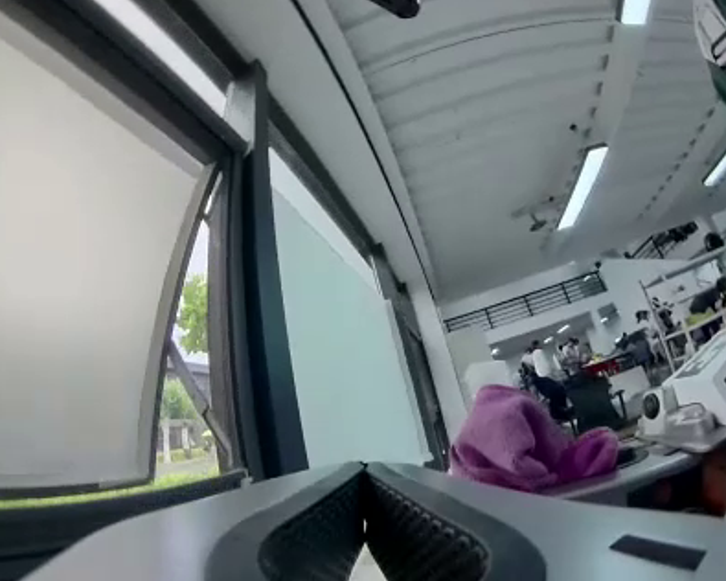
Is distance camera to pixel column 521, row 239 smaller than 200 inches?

Yes.

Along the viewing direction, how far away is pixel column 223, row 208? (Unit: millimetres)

566 millimetres.

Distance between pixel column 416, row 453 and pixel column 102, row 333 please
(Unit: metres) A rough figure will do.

1.80 metres.

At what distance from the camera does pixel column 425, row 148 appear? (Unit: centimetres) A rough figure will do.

199 centimetres.

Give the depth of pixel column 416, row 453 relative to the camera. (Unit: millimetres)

1622 millimetres.

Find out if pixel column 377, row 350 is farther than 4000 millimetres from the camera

No.

